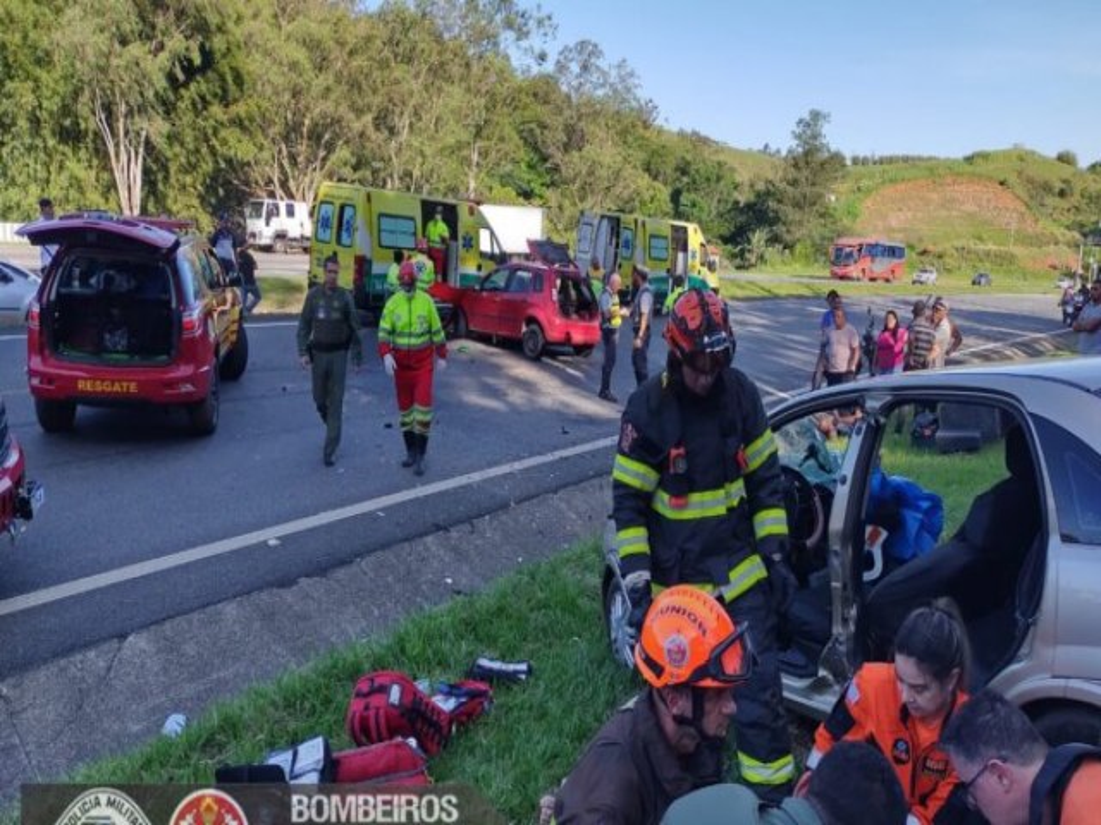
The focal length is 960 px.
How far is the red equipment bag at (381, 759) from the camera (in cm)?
357.0
